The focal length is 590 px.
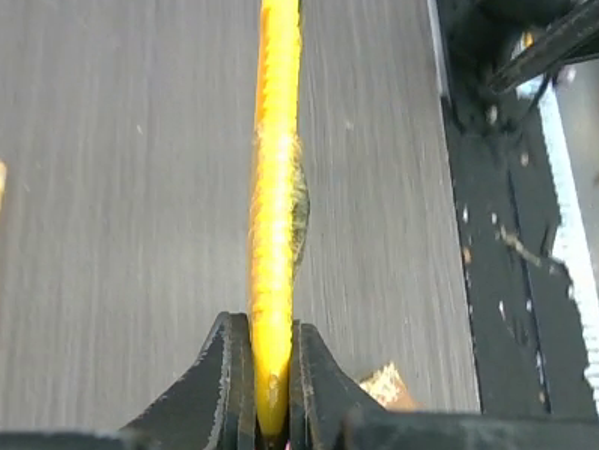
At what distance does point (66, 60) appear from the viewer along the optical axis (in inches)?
21.35

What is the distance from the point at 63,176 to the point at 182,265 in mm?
128

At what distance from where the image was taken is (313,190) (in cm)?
53.6

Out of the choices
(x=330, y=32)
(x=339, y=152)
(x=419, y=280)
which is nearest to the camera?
(x=419, y=280)

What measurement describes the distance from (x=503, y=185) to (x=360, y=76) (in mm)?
176

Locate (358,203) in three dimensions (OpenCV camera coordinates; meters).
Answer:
(0.053, -0.018, 0.540)

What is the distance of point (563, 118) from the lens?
2.037ft

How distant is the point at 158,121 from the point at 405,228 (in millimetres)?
243

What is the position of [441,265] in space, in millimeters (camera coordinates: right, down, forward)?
(127, 37, 531)

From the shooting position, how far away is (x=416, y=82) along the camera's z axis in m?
0.606

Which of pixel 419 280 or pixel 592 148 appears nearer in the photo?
pixel 419 280

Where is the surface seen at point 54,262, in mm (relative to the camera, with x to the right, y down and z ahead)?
(-197, 30, 468)

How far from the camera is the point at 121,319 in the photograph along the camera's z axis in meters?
0.460

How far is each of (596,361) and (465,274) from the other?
0.451 feet

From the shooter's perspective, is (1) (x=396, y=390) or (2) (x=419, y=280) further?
(2) (x=419, y=280)

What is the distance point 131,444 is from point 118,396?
1.441 ft

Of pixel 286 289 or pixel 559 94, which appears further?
pixel 559 94

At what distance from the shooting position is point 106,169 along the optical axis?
1.665ft

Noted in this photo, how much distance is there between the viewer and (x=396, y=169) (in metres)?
0.562

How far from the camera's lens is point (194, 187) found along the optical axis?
1.692ft

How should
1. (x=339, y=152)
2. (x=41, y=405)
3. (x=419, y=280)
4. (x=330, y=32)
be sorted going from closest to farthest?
(x=41, y=405) < (x=419, y=280) < (x=339, y=152) < (x=330, y=32)

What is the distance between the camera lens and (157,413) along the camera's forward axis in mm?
84

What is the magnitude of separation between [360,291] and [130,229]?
0.201 meters
